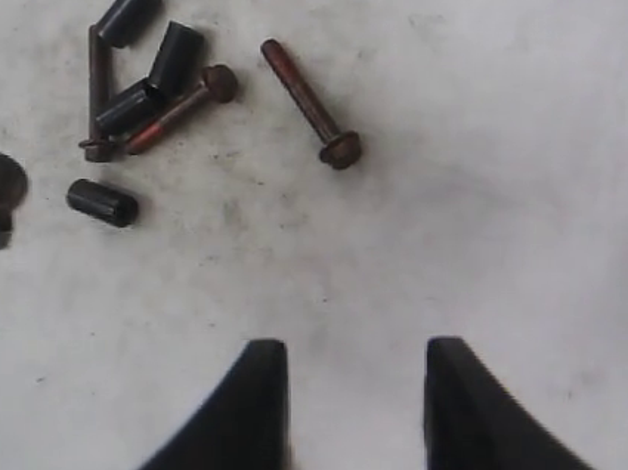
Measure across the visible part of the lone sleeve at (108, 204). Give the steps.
True size ≈ 3.9 cm
Endpoints: (69, 188), (137, 216)
Size in pixels = √((137 − 69)² + (216 − 188)²) = 74 px
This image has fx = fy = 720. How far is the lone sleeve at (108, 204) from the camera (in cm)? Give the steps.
Depth = focal length × true size ÷ size in pixels = 720 × 3.9 ÷ 74 = 37.9 cm
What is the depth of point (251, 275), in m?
0.357
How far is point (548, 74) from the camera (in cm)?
30.2
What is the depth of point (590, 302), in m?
0.292
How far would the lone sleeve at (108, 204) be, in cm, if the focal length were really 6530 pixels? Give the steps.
Depth = focal length × true size ÷ size in pixels = 6530 × 3.9 ÷ 74 = 344.1 cm
